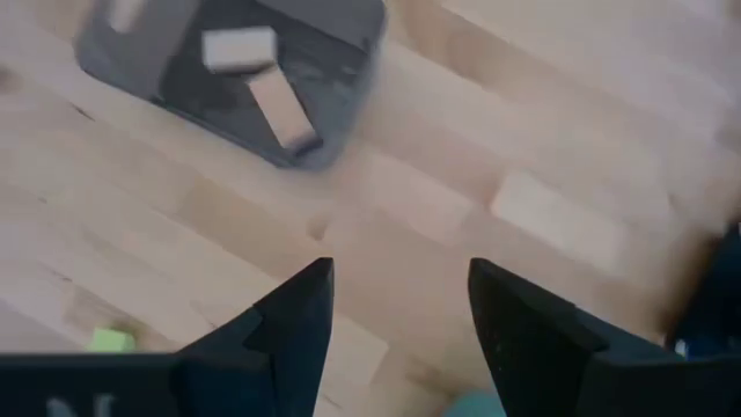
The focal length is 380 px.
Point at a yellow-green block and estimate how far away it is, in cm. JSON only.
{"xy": [111, 341], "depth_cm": 32.6}
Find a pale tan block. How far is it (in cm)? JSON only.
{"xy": [271, 88], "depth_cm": 30.6}
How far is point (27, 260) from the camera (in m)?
0.354
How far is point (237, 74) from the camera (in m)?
0.343
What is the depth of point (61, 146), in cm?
35.6
